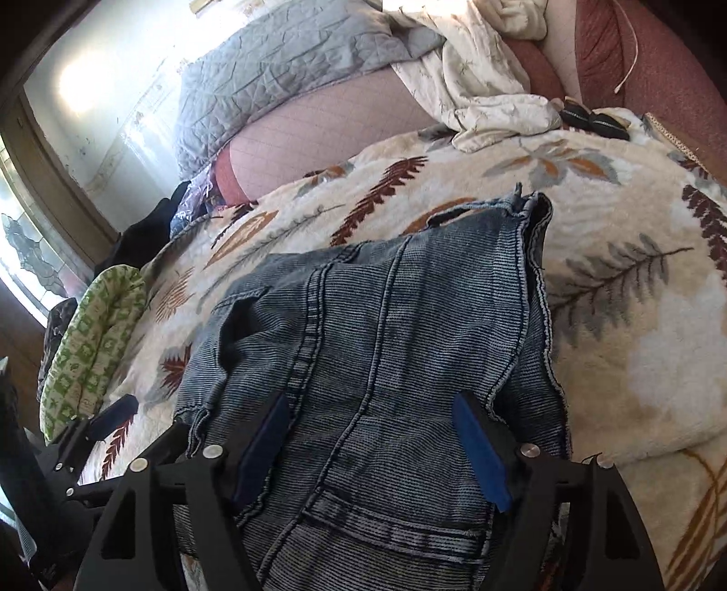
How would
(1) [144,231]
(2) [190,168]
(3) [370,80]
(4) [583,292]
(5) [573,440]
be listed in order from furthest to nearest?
(1) [144,231] > (2) [190,168] > (3) [370,80] > (4) [583,292] > (5) [573,440]

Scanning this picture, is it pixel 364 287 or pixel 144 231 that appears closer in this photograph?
pixel 364 287

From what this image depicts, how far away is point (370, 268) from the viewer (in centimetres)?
13.7

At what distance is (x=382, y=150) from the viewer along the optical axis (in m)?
0.409

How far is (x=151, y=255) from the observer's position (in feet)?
2.044

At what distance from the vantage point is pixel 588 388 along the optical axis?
0.355 ft

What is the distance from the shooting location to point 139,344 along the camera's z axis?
406mm

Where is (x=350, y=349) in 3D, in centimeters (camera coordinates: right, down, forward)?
(-0.8, 1.4, 13.0)

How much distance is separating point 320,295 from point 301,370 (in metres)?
0.040

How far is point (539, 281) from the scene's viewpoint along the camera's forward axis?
101 millimetres

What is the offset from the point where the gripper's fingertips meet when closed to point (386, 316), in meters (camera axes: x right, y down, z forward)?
(0.007, -0.038, -0.002)

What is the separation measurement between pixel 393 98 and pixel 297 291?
44.9cm

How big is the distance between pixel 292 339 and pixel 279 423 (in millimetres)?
51

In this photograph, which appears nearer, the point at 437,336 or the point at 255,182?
the point at 437,336

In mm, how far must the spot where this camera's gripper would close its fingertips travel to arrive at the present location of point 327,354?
29

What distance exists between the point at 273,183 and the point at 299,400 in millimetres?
548

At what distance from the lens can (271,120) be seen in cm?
44.9

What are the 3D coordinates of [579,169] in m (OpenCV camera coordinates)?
(0.230, -0.164, 0.204)

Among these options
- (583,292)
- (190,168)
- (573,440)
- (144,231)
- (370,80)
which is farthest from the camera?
(144,231)

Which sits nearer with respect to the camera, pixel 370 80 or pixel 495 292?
pixel 495 292

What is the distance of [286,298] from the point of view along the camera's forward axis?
151 mm

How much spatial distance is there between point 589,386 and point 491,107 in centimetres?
39.3

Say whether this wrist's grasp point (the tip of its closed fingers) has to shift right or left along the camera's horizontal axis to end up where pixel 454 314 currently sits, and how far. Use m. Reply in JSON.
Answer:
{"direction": "right", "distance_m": 0.037}

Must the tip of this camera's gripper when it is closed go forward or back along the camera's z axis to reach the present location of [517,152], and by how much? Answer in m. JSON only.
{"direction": "forward", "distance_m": 0.138}

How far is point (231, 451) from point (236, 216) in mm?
611

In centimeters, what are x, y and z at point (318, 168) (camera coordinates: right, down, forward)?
(-9.9, -30.2, 49.2)

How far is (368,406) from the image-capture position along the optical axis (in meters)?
0.119
